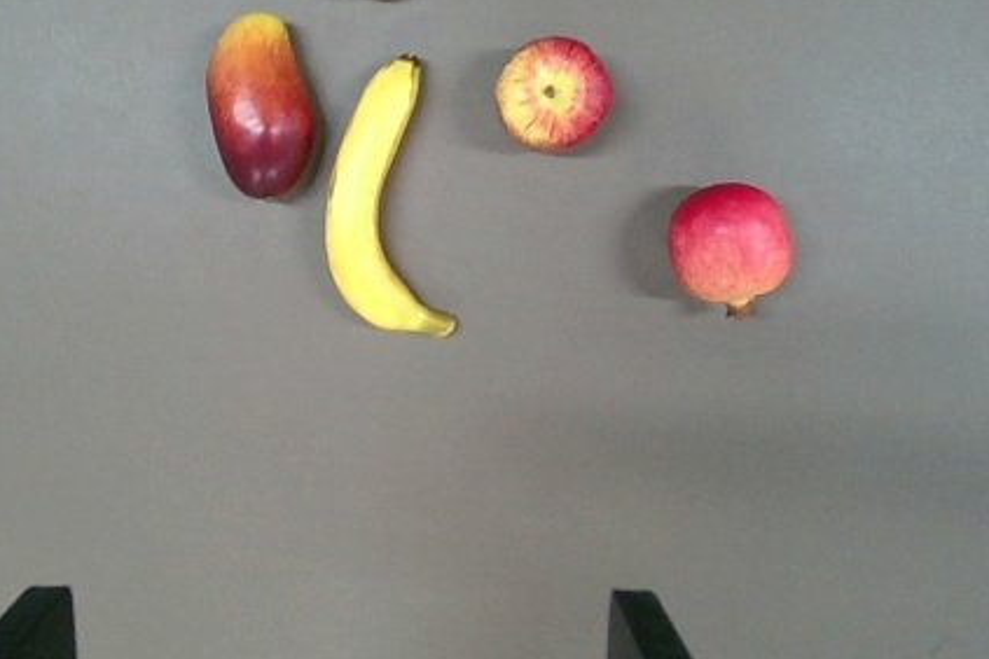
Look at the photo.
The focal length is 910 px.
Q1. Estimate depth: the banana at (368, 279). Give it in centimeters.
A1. 61.2 centimeters

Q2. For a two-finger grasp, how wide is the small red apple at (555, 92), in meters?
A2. 0.069 meters

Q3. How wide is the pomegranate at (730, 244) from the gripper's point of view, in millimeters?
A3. 78 millimeters

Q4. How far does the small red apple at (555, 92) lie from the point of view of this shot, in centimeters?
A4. 55.7 centimeters

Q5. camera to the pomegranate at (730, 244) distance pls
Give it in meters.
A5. 0.554 meters

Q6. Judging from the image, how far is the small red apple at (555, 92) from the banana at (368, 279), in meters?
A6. 0.172 meters

